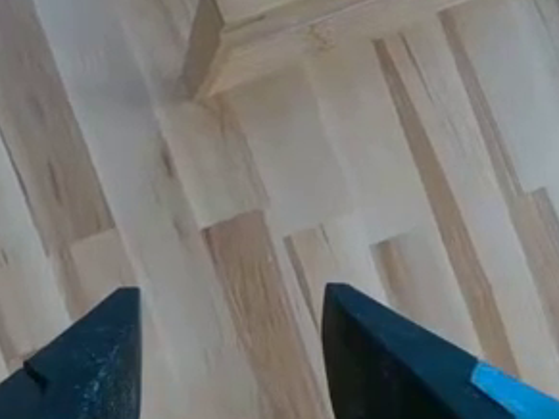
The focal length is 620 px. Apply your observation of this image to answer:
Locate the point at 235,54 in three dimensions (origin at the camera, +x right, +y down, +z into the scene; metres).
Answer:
(-0.027, -0.089, 0.360)

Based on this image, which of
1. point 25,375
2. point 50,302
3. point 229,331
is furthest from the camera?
point 229,331

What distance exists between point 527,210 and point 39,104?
0.977 feet

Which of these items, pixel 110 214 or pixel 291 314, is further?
pixel 291 314

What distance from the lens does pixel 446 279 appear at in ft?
1.292

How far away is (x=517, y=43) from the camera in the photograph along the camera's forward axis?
0.401 metres

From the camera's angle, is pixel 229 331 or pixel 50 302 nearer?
pixel 50 302

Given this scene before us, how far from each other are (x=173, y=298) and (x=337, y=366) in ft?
0.892

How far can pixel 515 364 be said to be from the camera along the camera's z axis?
40.4cm

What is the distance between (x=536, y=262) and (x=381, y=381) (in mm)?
350

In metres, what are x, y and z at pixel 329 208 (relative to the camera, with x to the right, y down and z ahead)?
(0.028, -0.001, 0.378)

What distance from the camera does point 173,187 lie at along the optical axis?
35.9 centimetres

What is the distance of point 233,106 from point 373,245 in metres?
0.117

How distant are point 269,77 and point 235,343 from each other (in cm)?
15.7

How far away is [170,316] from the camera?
35.9 centimetres

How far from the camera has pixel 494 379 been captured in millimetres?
77

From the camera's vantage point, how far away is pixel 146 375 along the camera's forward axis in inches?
14.05

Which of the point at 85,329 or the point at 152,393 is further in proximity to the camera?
the point at 152,393

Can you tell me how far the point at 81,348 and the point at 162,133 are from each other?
11.49 inches

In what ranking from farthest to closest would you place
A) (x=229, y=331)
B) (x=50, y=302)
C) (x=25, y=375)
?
(x=229, y=331) > (x=50, y=302) > (x=25, y=375)

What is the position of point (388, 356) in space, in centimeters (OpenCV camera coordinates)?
(1.3, 1.9, 8.2)

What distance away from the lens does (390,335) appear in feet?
0.288

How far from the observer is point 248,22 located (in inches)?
7.89
